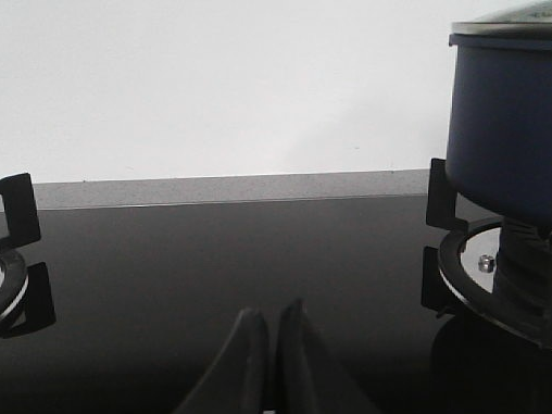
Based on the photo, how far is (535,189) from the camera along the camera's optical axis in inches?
9.69

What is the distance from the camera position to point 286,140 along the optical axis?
56.1 cm

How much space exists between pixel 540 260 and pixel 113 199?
37.2 cm

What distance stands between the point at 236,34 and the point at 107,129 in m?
0.163

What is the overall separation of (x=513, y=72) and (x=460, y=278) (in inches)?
4.89

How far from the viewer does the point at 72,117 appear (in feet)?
1.770

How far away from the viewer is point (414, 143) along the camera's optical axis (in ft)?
1.866

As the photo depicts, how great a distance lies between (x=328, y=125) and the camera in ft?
1.826

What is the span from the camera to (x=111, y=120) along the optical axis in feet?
1.778

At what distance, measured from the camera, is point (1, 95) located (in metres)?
0.527

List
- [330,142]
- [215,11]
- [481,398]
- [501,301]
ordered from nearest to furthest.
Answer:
[481,398] < [501,301] < [215,11] < [330,142]

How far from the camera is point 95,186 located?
547mm

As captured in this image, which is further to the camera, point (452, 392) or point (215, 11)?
point (215, 11)

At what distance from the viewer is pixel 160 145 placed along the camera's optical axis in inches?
21.83

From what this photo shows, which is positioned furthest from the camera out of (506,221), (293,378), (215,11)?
(215,11)

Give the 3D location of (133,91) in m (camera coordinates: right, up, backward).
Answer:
(-0.142, 0.115, -0.532)

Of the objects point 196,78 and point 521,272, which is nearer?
point 521,272

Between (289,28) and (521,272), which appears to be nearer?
(521,272)

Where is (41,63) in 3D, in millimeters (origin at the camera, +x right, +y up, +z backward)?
(-226, 139, -518)

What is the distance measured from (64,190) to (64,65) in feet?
0.401

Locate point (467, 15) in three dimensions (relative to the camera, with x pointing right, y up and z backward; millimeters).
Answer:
(188, 187, -525)

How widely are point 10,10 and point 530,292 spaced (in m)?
0.493

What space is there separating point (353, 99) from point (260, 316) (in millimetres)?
469
